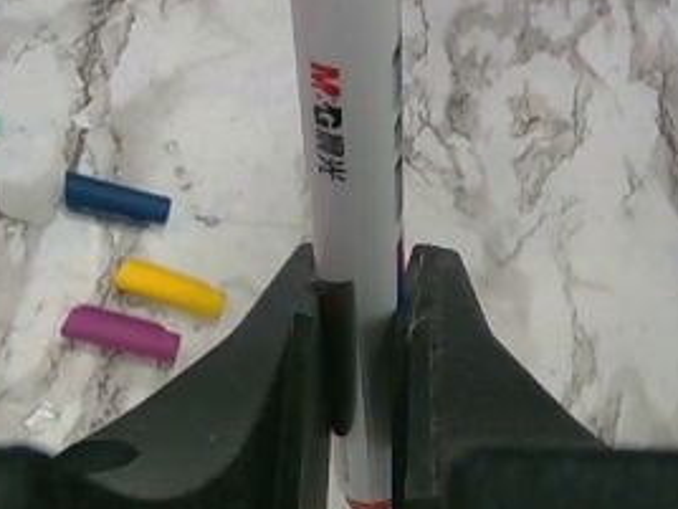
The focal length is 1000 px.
pixel (231, 267) or pixel (363, 267) farther away = pixel (231, 267)
viewer distance to pixel (540, 138) = 18.9 inches
pixel (173, 403) to pixel (438, 94) straight line = 15.6 inches
straight-line distance pixel (307, 234) to pixel (251, 457) = 13.5 inches
farther from lens, pixel (438, 94) or pixel (251, 457) = pixel (438, 94)
depth to pixel (173, 403) = 3.6 inches
